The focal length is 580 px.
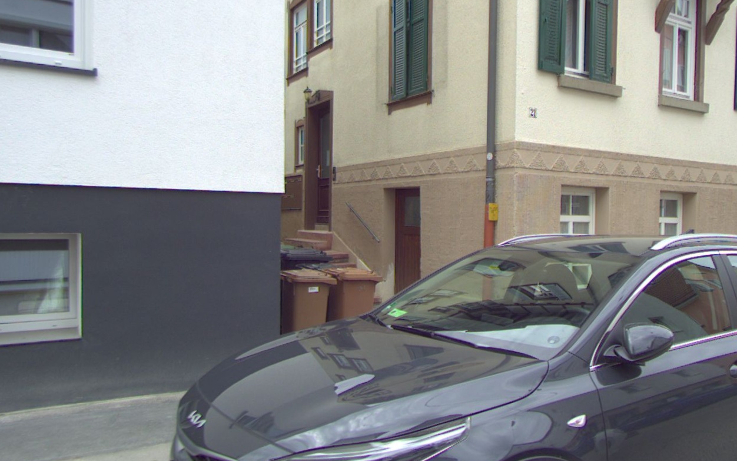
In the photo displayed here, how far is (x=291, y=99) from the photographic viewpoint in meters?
12.5

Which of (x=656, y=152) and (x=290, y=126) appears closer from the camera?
(x=656, y=152)

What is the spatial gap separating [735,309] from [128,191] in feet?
13.6

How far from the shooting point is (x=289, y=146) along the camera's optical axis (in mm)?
12677

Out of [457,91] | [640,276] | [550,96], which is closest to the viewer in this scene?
[640,276]

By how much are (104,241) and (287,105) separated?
8.66m

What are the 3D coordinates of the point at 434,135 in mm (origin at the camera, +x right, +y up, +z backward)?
(929, 1293, -8228)

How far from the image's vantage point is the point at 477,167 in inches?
295

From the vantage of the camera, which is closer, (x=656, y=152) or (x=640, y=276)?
(x=640, y=276)

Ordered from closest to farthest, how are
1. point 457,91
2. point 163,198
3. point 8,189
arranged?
point 8,189, point 163,198, point 457,91

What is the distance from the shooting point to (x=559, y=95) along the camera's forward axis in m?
7.37

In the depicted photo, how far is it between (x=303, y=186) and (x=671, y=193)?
22.4 ft

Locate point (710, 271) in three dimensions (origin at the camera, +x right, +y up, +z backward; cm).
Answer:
(174, -20, -295)

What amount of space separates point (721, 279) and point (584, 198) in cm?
544

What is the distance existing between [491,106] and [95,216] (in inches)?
188

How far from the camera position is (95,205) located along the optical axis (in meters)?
4.48

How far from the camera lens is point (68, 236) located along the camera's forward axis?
4.64 meters

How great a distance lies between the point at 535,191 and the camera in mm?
7203

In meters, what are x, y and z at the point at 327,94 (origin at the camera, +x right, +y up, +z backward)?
(-0.80, 2.55, -11.30)

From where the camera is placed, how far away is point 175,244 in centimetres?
479

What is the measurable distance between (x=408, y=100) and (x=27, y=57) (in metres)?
5.61

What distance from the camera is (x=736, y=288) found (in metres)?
2.86
